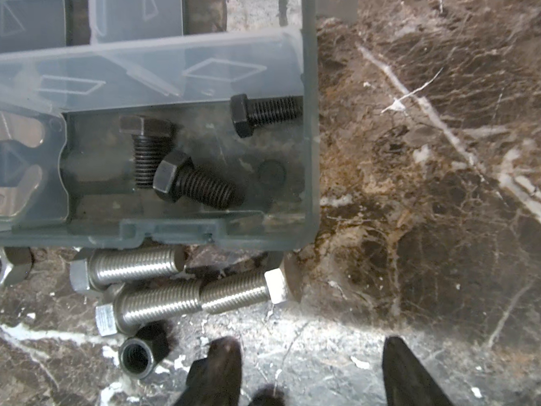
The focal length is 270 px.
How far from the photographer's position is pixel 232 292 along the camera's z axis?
14.0cm

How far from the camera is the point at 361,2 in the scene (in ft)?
0.437

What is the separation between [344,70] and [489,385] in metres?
0.164

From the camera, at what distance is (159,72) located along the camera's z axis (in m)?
0.118

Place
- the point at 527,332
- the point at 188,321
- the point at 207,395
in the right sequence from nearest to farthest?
the point at 207,395 → the point at 527,332 → the point at 188,321

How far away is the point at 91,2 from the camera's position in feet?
0.343

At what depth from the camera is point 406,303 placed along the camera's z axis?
13.0 centimetres

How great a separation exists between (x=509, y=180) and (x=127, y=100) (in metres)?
0.197

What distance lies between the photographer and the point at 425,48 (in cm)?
12.5

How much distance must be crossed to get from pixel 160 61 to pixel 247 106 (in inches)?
1.53

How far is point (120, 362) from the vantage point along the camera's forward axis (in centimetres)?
16.1

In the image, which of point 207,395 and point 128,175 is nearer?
point 207,395

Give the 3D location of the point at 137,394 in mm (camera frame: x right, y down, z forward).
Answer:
(-74, 103, 174)

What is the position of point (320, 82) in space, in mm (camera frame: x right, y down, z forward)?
(27, -59, 140)

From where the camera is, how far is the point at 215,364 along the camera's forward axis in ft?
0.272

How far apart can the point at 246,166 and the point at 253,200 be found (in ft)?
0.057

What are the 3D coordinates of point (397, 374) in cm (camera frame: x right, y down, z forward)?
(3.7, 4.6, 7.5)

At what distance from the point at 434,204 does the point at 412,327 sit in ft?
0.195

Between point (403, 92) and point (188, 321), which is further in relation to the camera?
point (188, 321)

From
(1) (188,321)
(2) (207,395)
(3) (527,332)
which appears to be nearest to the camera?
(2) (207,395)

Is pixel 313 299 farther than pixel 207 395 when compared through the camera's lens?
Yes

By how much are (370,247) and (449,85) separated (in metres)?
0.085

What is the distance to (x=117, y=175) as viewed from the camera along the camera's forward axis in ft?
0.566
